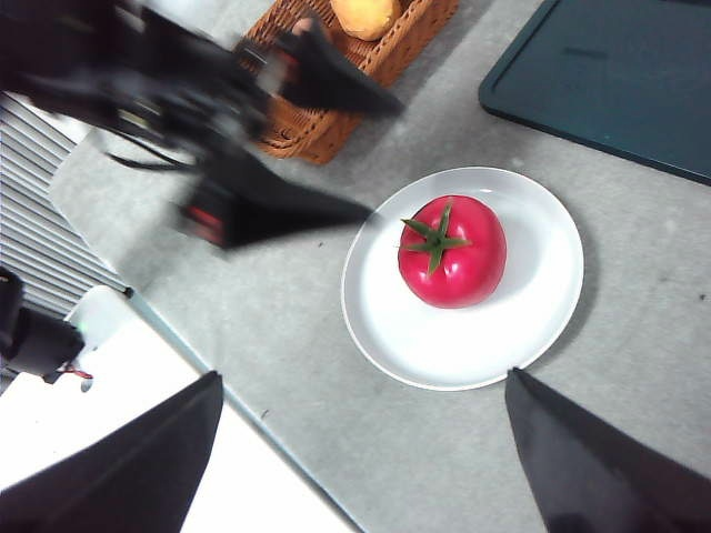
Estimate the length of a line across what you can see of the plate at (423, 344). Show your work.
True size ≈ 18.6 cm
Edge pixels: (351, 334), (573, 223)
Size in pixels = √((573 - 351)² + (334 - 223)²) = 248 px
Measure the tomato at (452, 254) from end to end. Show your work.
True size ≈ 7.9 cm
Edge pixels: (452, 195), (452, 307)
Size in pixels = 307 - 195 = 112 px
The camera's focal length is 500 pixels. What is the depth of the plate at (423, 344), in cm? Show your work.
Depth = focal length × true size / size in pixels = 500 × 18.6 / 248 = 37.5 cm
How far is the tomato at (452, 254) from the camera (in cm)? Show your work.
Depth = focal length × true size / size in pixels = 500 × 7.9 / 112 = 35.3 cm
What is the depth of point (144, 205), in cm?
61.6
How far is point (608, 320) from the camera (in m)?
0.34
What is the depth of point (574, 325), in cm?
34.7
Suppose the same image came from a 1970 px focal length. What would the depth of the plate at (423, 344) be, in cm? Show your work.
Depth = focal length × true size / size in pixels = 1970 × 18.6 / 248 = 147.8 cm
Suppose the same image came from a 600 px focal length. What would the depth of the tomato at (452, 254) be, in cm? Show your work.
Depth = focal length × true size / size in pixels = 600 × 7.9 / 112 = 42.3 cm
